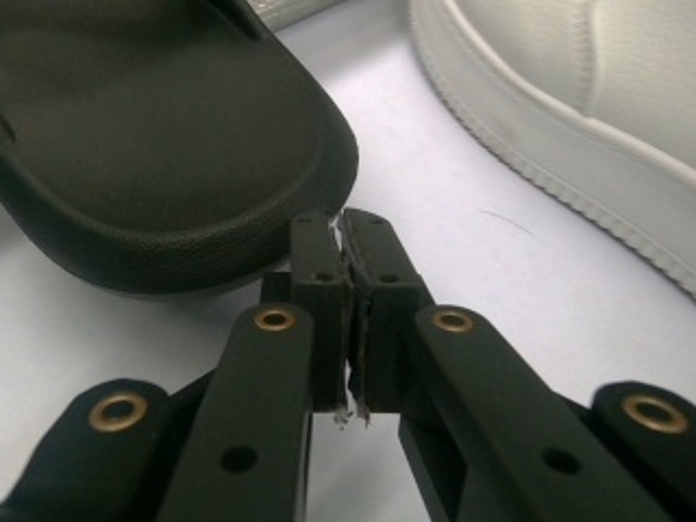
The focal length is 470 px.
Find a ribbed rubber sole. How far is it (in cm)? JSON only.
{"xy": [616, 172], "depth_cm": 14.6}
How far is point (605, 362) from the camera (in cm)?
13.6
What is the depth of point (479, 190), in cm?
17.1
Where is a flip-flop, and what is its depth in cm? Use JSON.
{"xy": [155, 135], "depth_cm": 12.7}
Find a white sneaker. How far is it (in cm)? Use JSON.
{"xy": [607, 92], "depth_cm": 13.9}
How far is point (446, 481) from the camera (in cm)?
6.9
